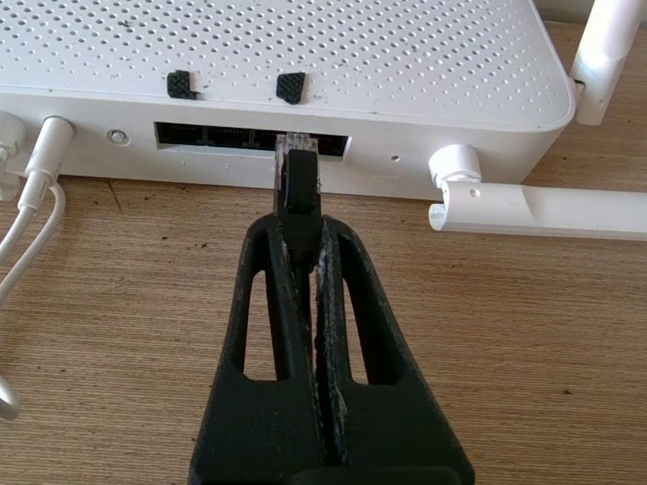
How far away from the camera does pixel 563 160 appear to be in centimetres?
20.4

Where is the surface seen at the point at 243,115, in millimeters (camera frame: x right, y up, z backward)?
(-24, 37, -143)

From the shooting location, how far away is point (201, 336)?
0.139 meters

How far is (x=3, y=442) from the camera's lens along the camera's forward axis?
0.374ft

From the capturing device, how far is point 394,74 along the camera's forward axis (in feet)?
0.519

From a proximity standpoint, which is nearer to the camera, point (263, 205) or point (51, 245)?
point (51, 245)

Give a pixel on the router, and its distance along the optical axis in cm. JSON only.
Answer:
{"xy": [226, 53], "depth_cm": 15.1}

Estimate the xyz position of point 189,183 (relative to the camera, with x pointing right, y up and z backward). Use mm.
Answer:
(-47, 20, -167)

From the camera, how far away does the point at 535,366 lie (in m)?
0.153

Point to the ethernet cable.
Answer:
(298,180)

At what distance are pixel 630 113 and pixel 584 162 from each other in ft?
0.143

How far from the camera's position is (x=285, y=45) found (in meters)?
0.157

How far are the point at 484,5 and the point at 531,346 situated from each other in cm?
11.8

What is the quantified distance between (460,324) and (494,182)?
5.1 centimetres

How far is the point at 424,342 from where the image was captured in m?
0.152

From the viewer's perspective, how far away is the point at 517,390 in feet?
0.487

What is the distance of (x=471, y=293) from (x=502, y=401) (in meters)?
0.034

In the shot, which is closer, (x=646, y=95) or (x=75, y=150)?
(x=75, y=150)
